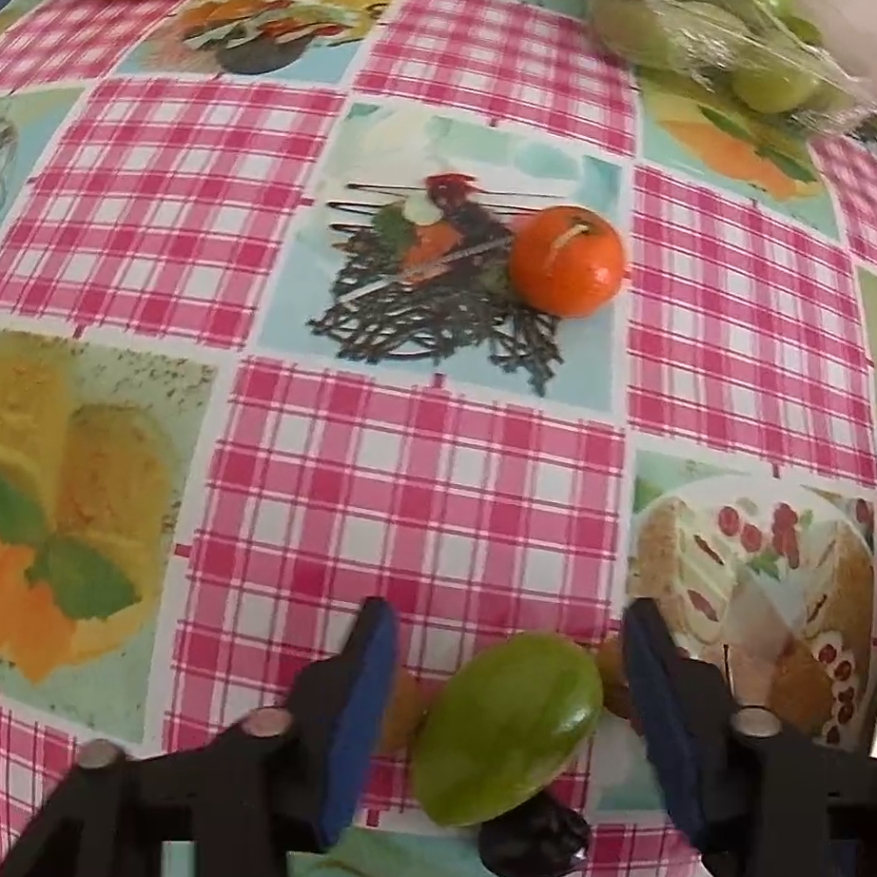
What would you say the width of the tangerine near column 567, row 266 is?
A: 1.4 in B: 9.7 in C: 5.1 in D: 2.7 in
-> A
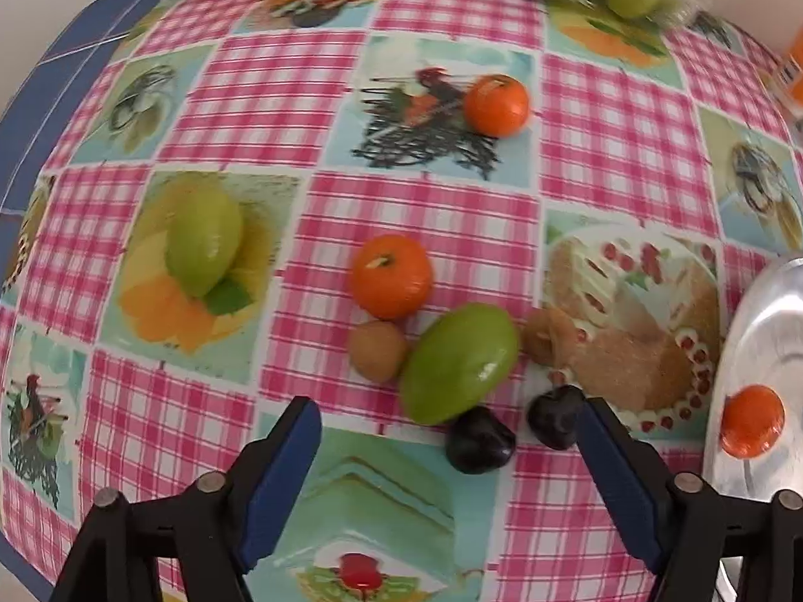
What would you say the width of the green fruit near column 471, row 348 is?
A: 0.7 in B: 1.3 in
-> B
